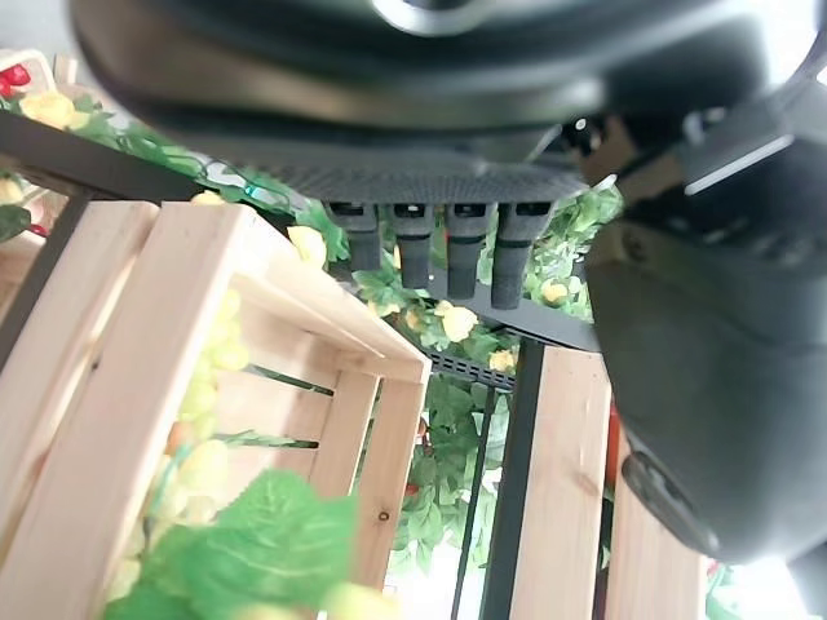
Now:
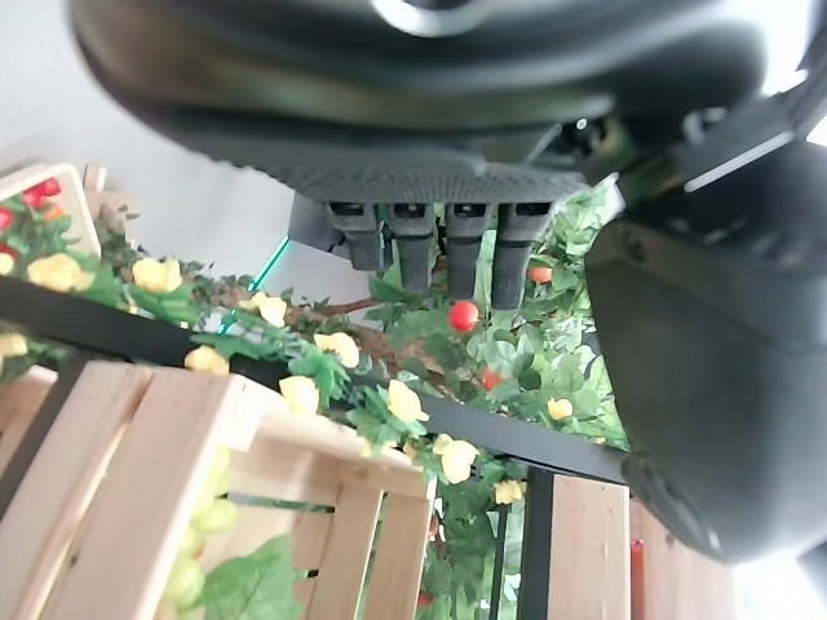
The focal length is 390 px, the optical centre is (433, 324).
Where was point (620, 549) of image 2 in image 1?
[601, 406]
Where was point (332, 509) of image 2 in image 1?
[331, 392]
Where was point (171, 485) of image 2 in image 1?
[189, 300]
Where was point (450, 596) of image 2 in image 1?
[434, 486]
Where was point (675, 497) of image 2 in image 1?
on the gripper
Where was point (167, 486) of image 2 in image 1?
[185, 301]
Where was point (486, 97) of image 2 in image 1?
on the gripper
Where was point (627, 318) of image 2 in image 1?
on the gripper
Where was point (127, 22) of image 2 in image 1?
on the gripper
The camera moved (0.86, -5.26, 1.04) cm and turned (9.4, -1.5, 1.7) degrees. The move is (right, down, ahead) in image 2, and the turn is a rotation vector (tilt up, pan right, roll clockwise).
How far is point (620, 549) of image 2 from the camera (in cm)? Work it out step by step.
Same point in image 1: (601, 406)
Lens distortion: small
Without the rotation = (601, 406) rotated by (-9.4, 1.5, -1.7) degrees = (625, 472)
Shift in y = 472 - 549 = -77 px
Pixels from centre = 472 - 324 = 148 px
Depth = (focal length * move down - pixels from centre * move ahead) / shift = (390 * (-5.26) - 148 * 1.04) / (-77) = (-2051.4 - 153.92) / (-77) = -2205.32 / (-77) = 28.6 cm
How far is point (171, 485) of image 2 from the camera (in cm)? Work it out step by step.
Same point in image 1: (189, 300)
Lens distortion: small
Without the rotation = (189, 300) rotated by (-9.4, 1.5, -1.7) degrees = (202, 371)
Shift in y = 371 - 485 = -114 px
Pixels from centre = 371 - 324 = 47 px
Depth = (focal length * move down - pixels from centre * move ahead) / shift = (390 * (-5.26) - 47 * 1.04) / (-114) = (-2051.4 - 48.88) / (-114) = -2100.28 / (-114) = 18.4 cm
